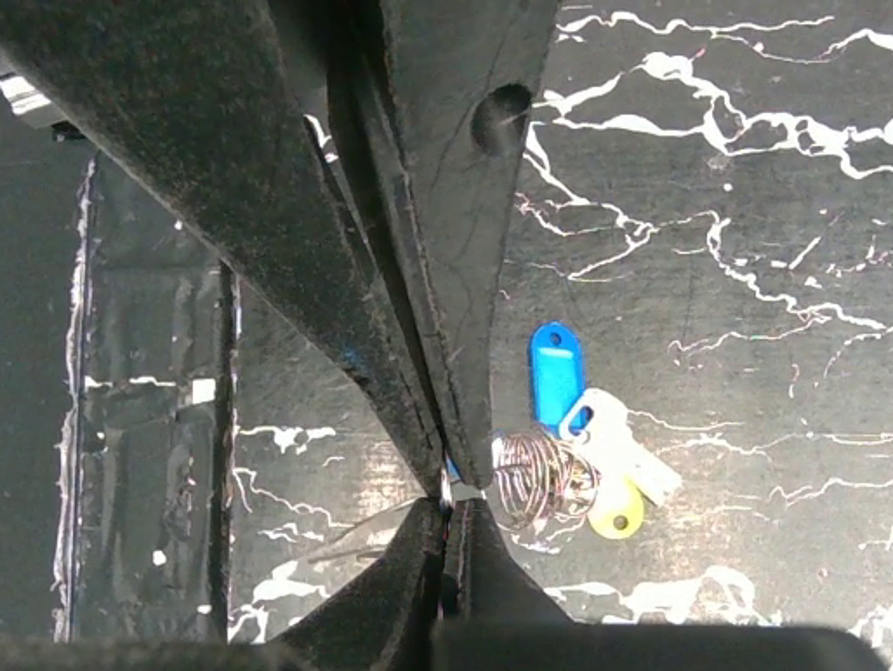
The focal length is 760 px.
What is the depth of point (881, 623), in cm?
29.0
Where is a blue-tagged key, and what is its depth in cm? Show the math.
Pixel: (556, 364)
Edges: (553, 322), (562, 420)
Size in the image = sqrt((562 - 553)**2 + (420 - 322)**2) = 98 px
Actual size ~ 4.0 cm
Depth = focal length * actual size / size in the image = 760 * 4.0 / 98 = 31.0 cm
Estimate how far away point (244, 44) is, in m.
0.063
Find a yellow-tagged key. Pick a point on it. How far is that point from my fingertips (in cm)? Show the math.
Where the fingertips would meet: pixel (449, 514), depth ~ 14.9 cm
Yellow-tagged key: pixel (619, 508), depth ~ 30.2 cm
Ahead = object depth - fingertip depth = 30.2 - 14.9 = 15.3 cm
Right of the fingertips ~ 6.0 cm
Down from the fingertips ~ 1.6 cm
Distance = sqrt(ahead**2 + right**2 + down**2) = sqrt(15.3**2 + 6.0**2 + 1.6**2) = 16.5 cm
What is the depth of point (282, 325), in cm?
32.3
